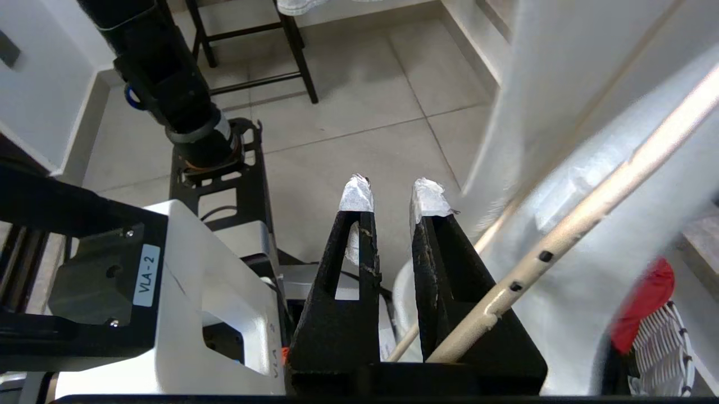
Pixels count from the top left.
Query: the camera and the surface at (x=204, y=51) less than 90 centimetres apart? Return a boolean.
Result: false
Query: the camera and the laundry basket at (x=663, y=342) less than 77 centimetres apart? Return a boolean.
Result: true
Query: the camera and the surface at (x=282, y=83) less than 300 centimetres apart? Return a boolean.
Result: true
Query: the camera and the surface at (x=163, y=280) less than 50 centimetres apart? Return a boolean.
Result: true
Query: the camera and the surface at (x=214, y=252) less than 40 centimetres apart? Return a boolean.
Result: true
